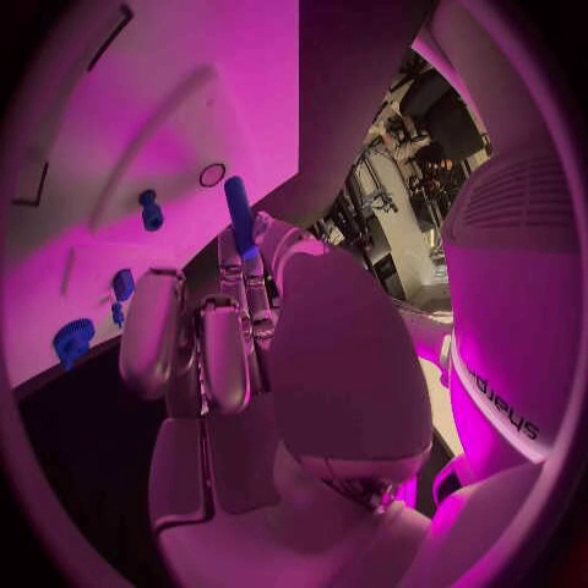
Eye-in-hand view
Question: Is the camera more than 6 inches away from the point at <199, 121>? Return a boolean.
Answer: False

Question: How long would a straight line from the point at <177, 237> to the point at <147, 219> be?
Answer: 3.1 inches

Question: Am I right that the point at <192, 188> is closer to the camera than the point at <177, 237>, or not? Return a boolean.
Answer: True

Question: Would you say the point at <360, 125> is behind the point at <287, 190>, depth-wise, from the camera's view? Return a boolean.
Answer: False

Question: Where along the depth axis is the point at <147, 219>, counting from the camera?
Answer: 2.9 inches

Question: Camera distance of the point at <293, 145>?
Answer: 5.6 inches

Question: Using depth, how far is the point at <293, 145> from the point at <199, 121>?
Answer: 4.1 inches

